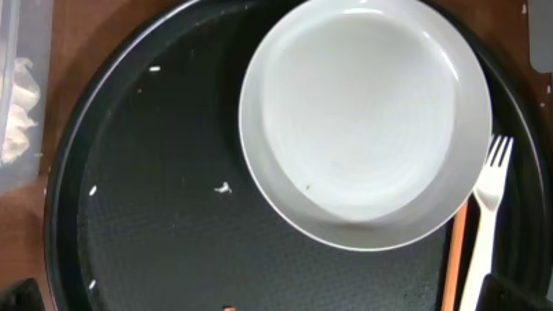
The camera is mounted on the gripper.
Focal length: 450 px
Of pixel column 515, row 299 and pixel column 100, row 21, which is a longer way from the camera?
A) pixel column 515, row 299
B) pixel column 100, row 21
B)
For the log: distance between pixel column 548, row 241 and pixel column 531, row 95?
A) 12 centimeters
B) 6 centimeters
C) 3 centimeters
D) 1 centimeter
A)
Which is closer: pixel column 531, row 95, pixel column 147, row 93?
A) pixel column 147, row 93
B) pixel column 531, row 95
A)
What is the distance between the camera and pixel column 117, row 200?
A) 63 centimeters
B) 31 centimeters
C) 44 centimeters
B)
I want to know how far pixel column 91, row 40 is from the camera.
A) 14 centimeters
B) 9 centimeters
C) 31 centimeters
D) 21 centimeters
C)
